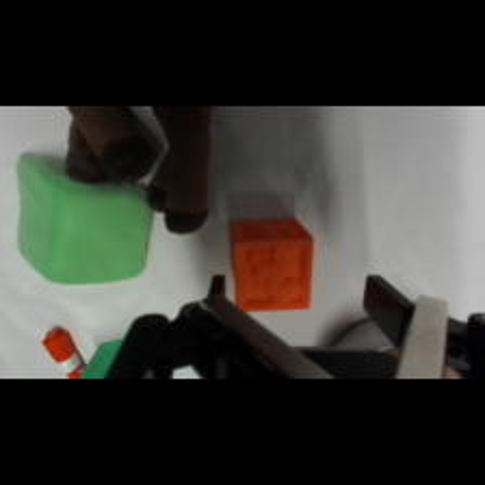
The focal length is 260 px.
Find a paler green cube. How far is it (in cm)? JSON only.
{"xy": [72, 232], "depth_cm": 17.0}
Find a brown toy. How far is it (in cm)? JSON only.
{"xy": [107, 143], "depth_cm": 14.2}
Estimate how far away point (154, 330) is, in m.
0.10
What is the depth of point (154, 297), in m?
0.24
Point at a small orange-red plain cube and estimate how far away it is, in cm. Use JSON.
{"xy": [271, 260], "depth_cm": 17.7}
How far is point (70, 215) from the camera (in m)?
0.17
